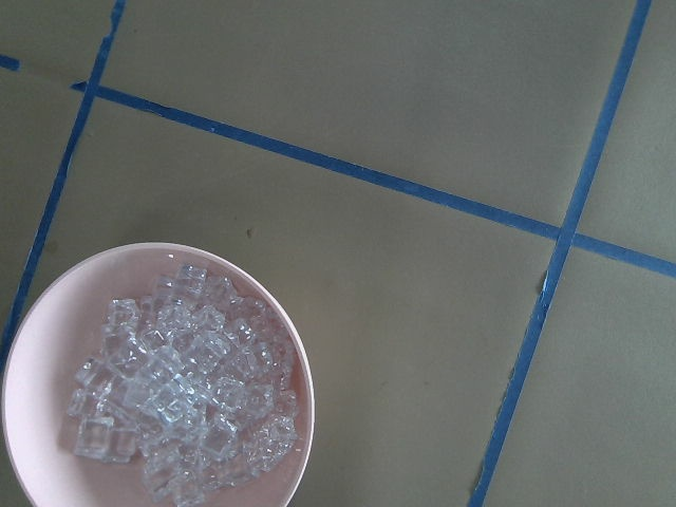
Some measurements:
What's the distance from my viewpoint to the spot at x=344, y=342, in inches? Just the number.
15.1
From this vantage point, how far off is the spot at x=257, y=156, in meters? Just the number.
0.395
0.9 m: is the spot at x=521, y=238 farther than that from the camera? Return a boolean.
False
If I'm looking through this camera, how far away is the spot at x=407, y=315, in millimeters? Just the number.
378
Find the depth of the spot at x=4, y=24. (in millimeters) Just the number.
424
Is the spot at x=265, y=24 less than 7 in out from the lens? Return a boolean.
False
